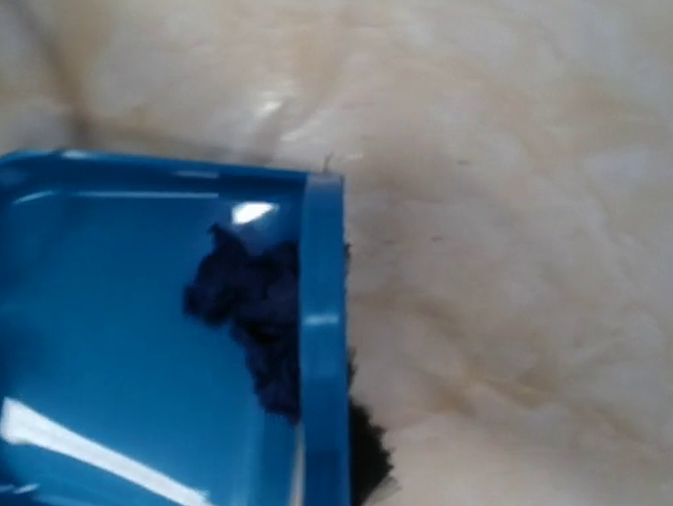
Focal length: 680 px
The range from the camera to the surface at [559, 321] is 21.3 centimetres.
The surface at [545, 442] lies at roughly 21.1 centimetres from the camera.
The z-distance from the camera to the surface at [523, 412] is 21.1 centimetres.
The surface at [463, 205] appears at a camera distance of 21.2 centimetres.
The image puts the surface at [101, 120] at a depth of 20.7 centimetres.
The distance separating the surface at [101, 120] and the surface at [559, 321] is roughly 16.0 centimetres.
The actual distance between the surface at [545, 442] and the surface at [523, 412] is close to 1.3 centimetres.
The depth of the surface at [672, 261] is 21.5 centimetres.
